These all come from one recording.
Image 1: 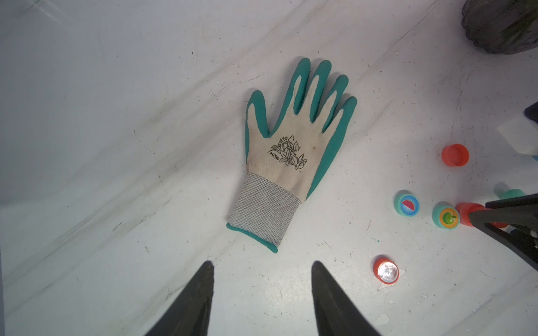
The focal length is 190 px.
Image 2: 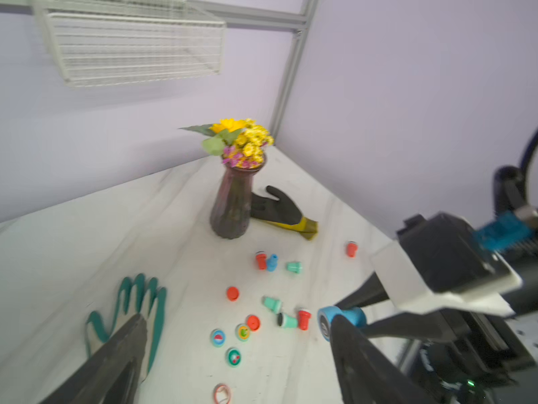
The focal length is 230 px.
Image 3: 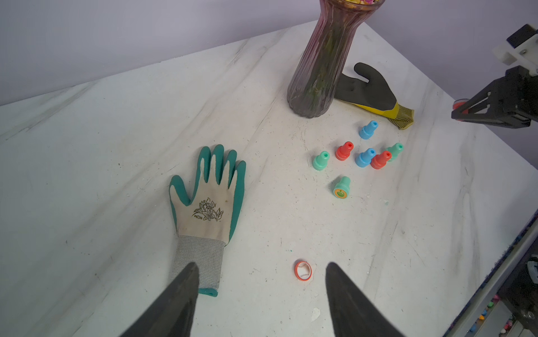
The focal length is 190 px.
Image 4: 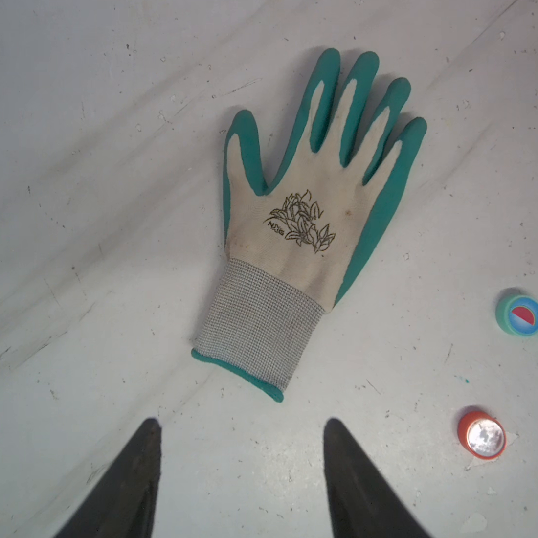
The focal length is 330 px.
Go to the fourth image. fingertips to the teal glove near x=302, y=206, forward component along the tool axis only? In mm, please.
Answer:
Approximately 156 mm.
